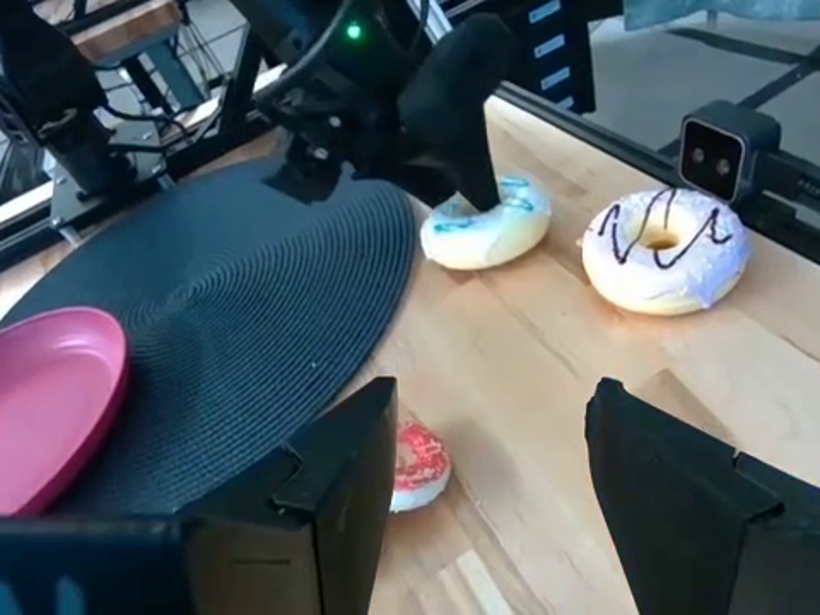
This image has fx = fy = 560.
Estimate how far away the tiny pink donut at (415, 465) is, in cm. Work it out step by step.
Physical size ~ 3.8 cm
Edges: (419, 508), (426, 428)
Size in the image = sqrt((426 - 419)**2 + (508 - 428)**2) = 80 px
Distance from the camera = focal length * physical size / size in the image = 560 * 3.8 / 80 = 26.6 cm
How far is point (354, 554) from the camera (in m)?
0.074
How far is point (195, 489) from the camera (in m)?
0.304
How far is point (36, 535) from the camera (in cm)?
3.4
